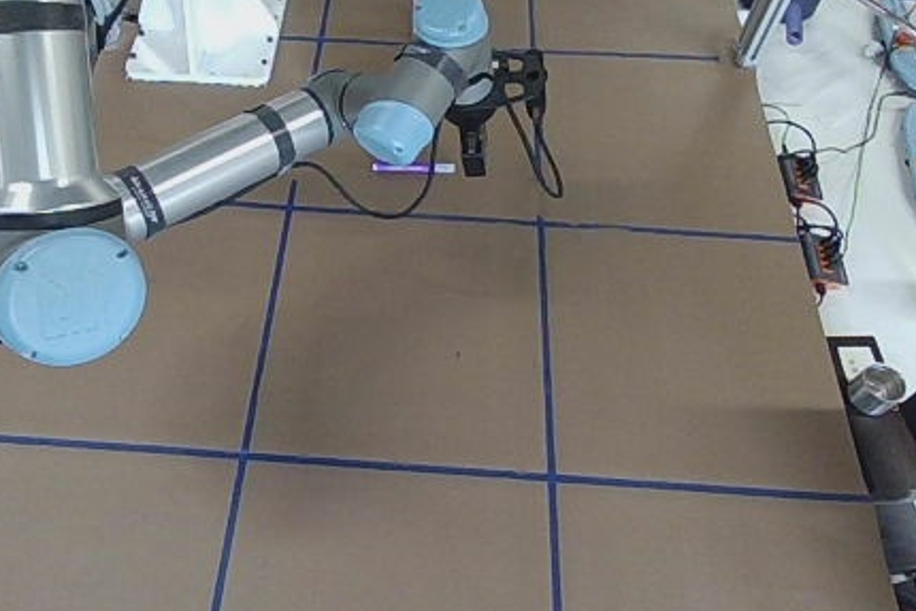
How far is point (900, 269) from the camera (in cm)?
131.4
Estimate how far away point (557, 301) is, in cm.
115.6
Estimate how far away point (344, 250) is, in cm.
120.7
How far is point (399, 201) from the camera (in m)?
1.262
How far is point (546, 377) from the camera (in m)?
1.088
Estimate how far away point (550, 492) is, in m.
0.997
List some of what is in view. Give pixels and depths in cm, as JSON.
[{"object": "small metal cup", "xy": [876, 390], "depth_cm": 108.6}, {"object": "orange black connector strip", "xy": [825, 250], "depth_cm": 128.1}]
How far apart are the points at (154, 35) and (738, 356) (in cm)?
113.4
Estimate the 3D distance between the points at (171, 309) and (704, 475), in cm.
76.2
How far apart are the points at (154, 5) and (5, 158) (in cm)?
91.5
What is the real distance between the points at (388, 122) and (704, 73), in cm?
87.0
